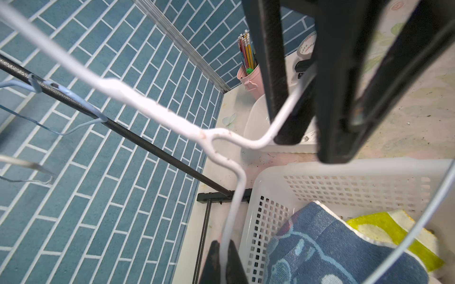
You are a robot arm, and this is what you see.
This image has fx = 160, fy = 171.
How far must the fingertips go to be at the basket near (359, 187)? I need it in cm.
My estimate: 22.0cm.
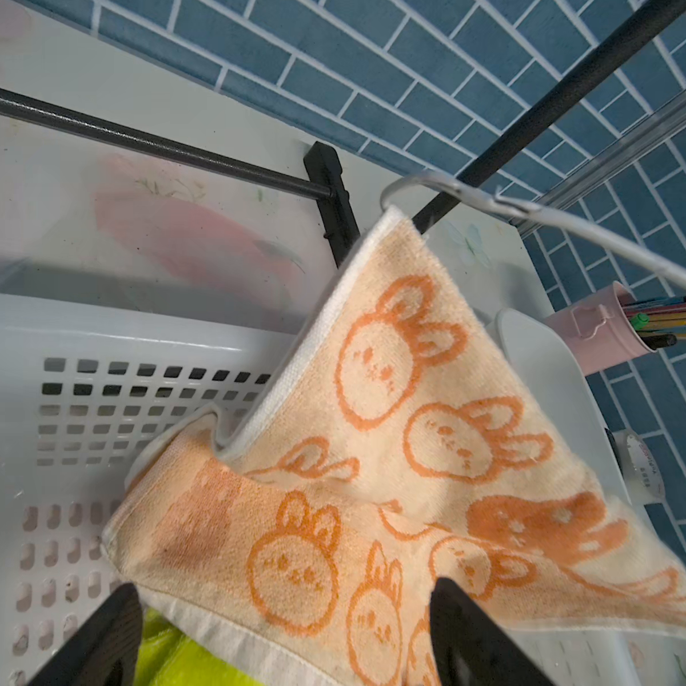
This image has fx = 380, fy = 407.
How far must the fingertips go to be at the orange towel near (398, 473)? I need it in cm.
My estimate: 11.0cm.
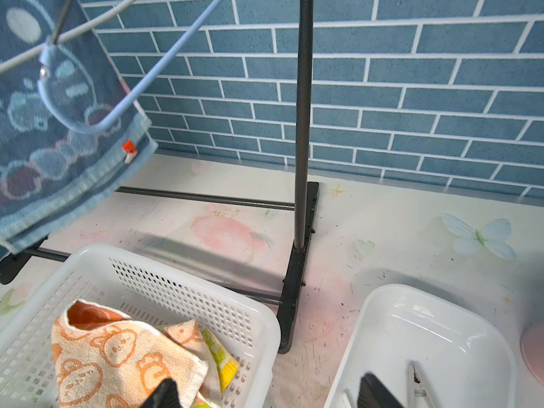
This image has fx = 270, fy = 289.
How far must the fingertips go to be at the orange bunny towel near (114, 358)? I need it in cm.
My estimate: 32.8cm.
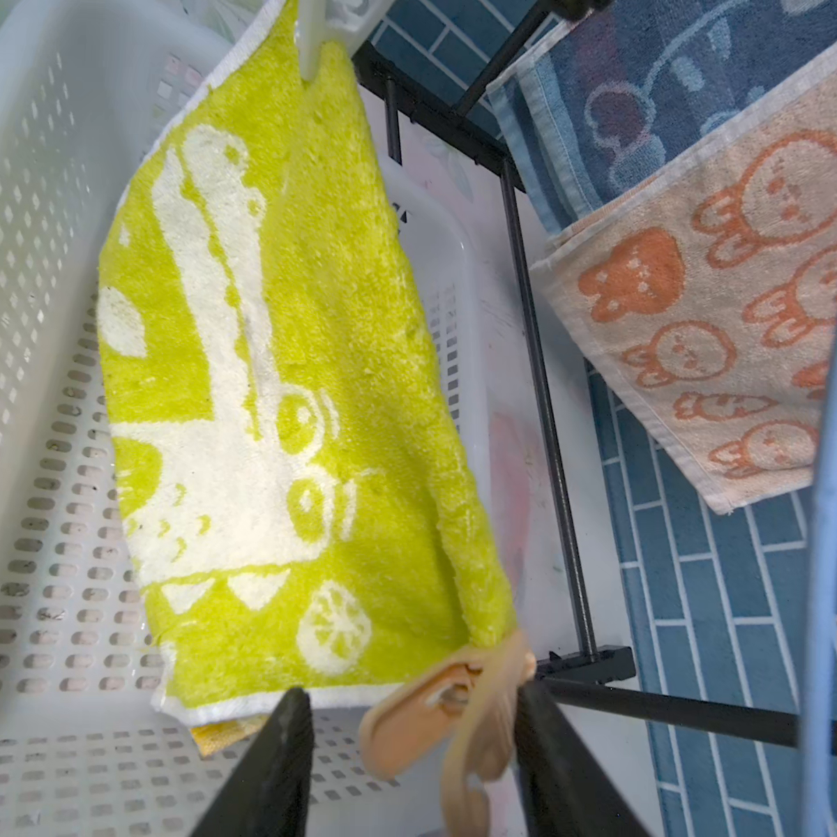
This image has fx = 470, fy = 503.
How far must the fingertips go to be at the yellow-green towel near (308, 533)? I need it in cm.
My estimate: 11.9cm.
